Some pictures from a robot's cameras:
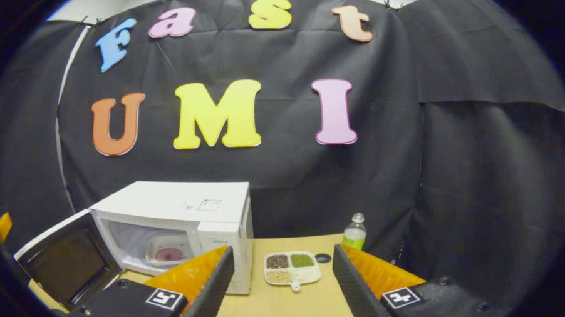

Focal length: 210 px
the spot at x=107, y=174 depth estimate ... 69.0 cm
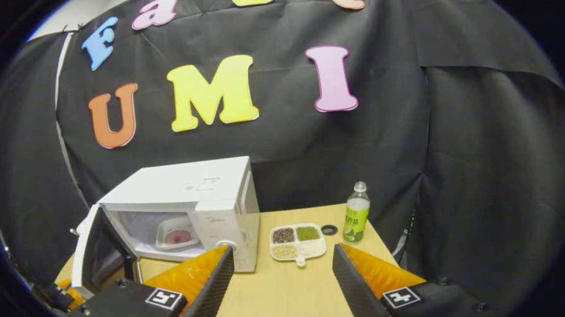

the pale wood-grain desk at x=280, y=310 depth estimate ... 30.8 cm
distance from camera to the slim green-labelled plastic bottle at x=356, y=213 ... 46.3 cm
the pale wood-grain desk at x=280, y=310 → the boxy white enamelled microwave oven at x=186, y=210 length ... 32.3 cm
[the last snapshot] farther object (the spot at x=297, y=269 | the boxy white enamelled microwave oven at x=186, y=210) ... The spot at x=297, y=269
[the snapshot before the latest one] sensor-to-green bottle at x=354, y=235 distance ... 45.0 cm
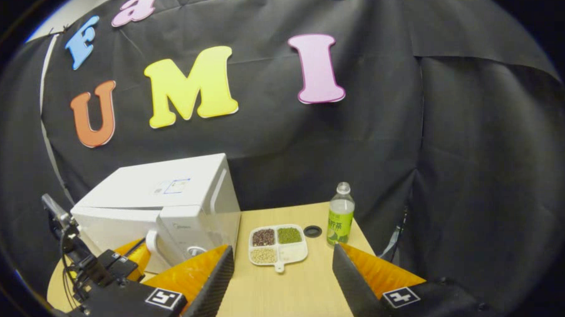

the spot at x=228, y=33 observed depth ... 59.2 cm
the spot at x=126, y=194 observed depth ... 37.4 cm
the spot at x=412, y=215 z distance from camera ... 78.4 cm
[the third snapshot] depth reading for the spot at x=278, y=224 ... 60.5 cm
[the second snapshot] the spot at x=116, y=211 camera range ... 39.2 cm
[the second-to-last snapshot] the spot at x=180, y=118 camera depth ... 72.0 cm
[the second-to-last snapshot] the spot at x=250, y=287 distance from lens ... 38.1 cm
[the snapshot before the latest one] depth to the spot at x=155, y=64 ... 63.0 cm
